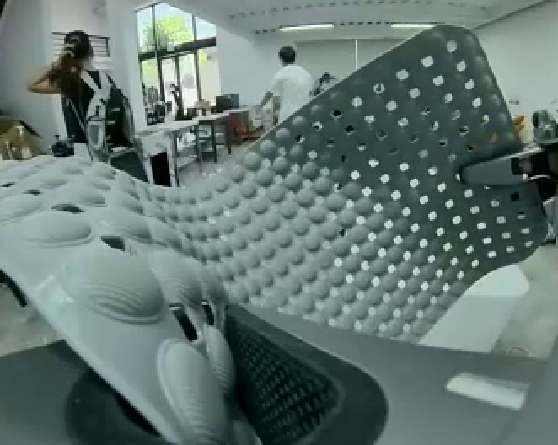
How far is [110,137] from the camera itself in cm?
130.3

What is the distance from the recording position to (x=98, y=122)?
44.05 inches

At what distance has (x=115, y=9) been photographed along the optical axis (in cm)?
171.0

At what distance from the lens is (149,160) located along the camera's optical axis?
2180 millimetres

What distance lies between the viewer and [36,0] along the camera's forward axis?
3.392 ft

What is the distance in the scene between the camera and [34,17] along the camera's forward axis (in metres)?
1.111

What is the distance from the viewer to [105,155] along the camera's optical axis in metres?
1.214

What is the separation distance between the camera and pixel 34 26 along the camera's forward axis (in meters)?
1.151

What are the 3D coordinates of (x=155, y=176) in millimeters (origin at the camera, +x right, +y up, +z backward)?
(-1229, 449, -2320)

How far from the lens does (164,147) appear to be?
236.2 centimetres
